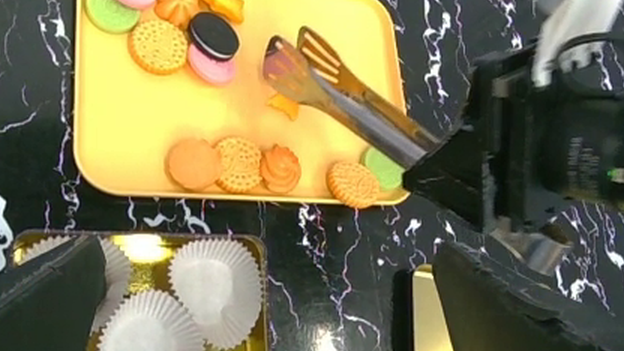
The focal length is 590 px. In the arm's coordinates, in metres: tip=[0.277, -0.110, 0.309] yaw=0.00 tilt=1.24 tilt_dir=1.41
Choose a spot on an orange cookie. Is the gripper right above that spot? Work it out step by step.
Orange cookie: pixel (353, 183)
Going straight down, the gripper lands at: (91, 339)
Gap right in the picture ≈ 0.202 m
Gap up in the picture ≈ 0.137 m
Picture right, in the arm's axes = (cos(yaw), sin(yaw)) = (cos(0.00), sin(0.00)) = (1.000, 0.000)
Picture up, in the arm's axes = (-sin(yaw), cos(yaw)) = (0.000, 1.000)
Move = gap right × picture right + gap up × picture up = 0.202 × (1.000, 0.000) + 0.137 × (0.000, 1.000) = (0.202, 0.137) m
New position = tip + move = (0.277, -0.110) + (0.202, 0.137) = (0.479, 0.027) m
Distance to move = √(0.202² + 0.137²) = 0.244 m
Lined up (within 0.02 m)? 0.244 ≥ 0.02, so no
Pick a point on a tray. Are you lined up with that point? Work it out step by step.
Tray: pixel (132, 111)
Going straight down, the gripper lands at: (91, 339)
Gap right in the picture ≈ 0.012 m
Gap up in the picture ≈ 0.174 m
Picture right, in the arm's axes = (cos(yaw), sin(yaw)) = (cos(0.00), sin(0.00)) = (1.000, 0.000)
Picture up, in the arm's axes = (-sin(yaw), cos(yaw)) = (0.000, 1.000)
Move = gap right × picture right + gap up × picture up = 0.012 × (1.000, 0.000) + 0.174 × (0.000, 1.000) = (0.012, 0.174) m
New position = tip + move = (0.277, -0.110) + (0.012, 0.174) = (0.289, 0.064) m
Distance to move = √(0.012² + 0.174²) = 0.174 m
Lined up (within 0.02 m)? 0.174 ≥ 0.02, so no
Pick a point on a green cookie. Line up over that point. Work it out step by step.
Green cookie: pixel (113, 17)
Going straight down, the gripper lands at: (91, 339)
Gap right in the picture ≈ -0.012 m (measured parallel to the ground, though from here the point appears right of the landing spot)
Gap up in the picture ≈ 0.249 m
Picture right, in the arm's axes = (cos(yaw), sin(yaw)) = (cos(0.00), sin(0.00)) = (1.000, 0.000)
Picture up, in the arm's axes = (-sin(yaw), cos(yaw)) = (0.000, 1.000)
Move = gap right × picture right + gap up × picture up = -0.012 × (1.000, 0.000) + 0.249 × (0.000, 1.000) = (-0.012, 0.249) m
New position = tip + move = (0.277, -0.110) + (-0.012, 0.249) = (0.265, 0.139) m
Distance to move = √((-0.012)² + 0.249²) = 0.249 m
Lined up already (within 0.02 m)? 0.249 ≥ 0.02, so no
